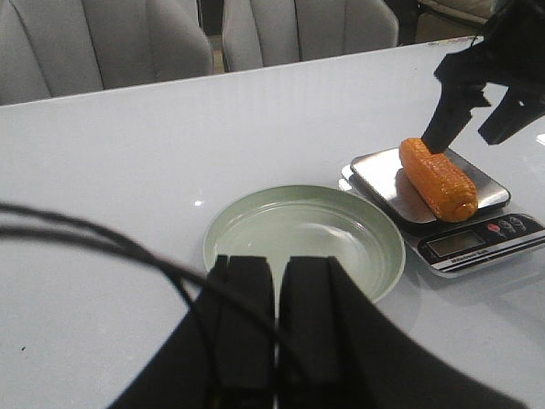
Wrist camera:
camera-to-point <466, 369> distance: 36.7 cm.
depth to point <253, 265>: 10.9 cm.
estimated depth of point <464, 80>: 34.1 cm.
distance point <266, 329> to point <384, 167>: 47.8 cm.
